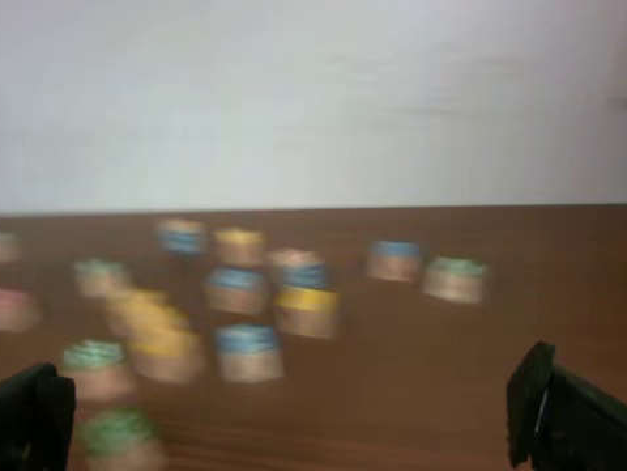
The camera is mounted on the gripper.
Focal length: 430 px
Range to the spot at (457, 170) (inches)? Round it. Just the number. 24
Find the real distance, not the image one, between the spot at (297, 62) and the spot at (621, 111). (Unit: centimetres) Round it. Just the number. 41
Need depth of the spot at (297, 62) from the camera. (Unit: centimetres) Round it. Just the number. 55
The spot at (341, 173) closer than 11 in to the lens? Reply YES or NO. NO
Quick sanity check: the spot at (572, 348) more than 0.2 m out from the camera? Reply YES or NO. YES
